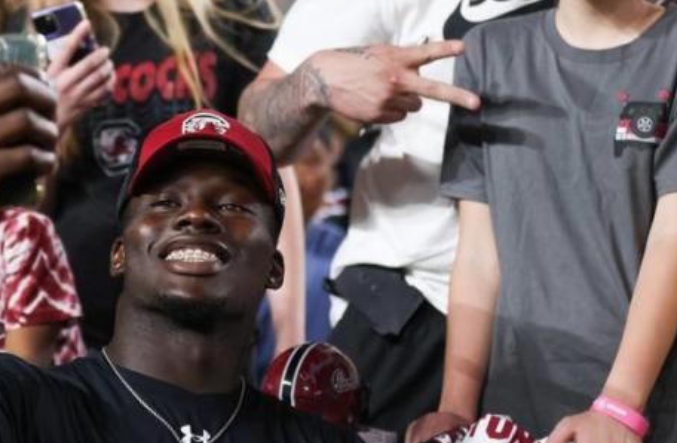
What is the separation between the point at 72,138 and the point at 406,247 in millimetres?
863

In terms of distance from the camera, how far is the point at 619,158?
3169 mm

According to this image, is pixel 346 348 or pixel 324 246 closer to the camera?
pixel 346 348

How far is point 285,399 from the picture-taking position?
3.10m

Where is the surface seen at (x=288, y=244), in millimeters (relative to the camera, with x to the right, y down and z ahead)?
(-115, 53, 4250)

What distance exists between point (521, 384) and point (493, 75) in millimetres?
550

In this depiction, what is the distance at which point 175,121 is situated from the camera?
9.58ft

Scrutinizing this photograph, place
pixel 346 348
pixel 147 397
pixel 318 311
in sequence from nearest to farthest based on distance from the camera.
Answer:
pixel 147 397, pixel 346 348, pixel 318 311

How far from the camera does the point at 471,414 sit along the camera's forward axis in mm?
3272

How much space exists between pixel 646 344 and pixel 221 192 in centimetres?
74

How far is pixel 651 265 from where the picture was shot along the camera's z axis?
309 cm

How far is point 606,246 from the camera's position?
3177 mm

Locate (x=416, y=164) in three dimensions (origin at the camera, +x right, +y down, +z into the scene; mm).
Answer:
(150, -111, 3582)

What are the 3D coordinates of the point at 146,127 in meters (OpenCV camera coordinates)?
(-0.42, -0.21, 4.00)

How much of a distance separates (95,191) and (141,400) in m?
1.25

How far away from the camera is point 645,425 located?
3000 mm

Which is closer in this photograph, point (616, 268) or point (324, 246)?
point (616, 268)

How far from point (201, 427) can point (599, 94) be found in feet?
3.06

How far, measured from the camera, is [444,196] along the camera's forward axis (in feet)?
11.4

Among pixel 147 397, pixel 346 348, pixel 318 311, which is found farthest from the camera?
pixel 318 311

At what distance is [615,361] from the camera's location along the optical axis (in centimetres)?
308

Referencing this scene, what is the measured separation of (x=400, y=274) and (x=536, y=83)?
0.51 metres

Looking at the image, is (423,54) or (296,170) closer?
(423,54)
